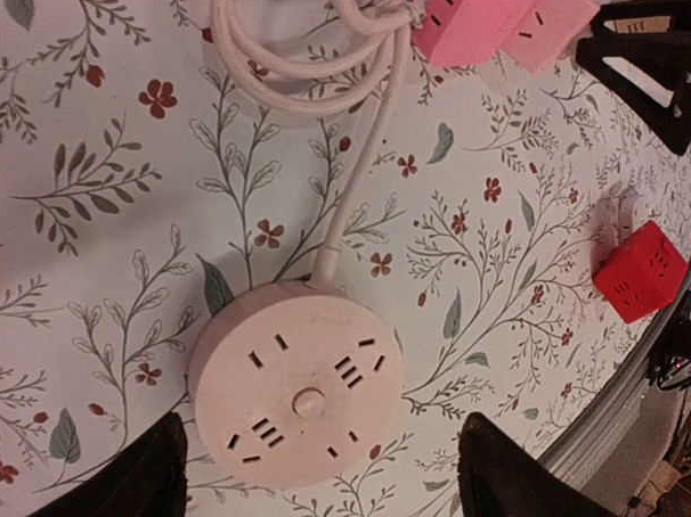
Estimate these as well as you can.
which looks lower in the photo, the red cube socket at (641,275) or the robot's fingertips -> The robot's fingertips.
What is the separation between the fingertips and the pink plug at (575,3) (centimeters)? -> About 21.3 centimeters.
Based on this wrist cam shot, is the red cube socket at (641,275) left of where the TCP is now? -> No.
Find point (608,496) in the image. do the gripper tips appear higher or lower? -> Higher.
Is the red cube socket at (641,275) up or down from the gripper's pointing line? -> Down.
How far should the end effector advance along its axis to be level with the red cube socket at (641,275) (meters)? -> About 0.146 meters.
